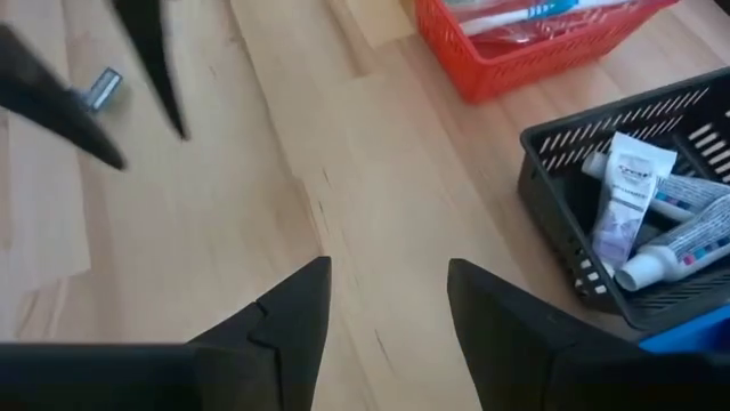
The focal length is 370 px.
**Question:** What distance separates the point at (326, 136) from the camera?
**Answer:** approx. 266 mm

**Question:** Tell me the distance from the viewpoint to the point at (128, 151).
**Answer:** approx. 263 mm

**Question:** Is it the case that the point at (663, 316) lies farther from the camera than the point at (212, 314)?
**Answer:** no

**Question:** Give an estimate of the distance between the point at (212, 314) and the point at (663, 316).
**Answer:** approx. 231 mm

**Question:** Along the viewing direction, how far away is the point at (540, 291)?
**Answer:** approx. 224 mm

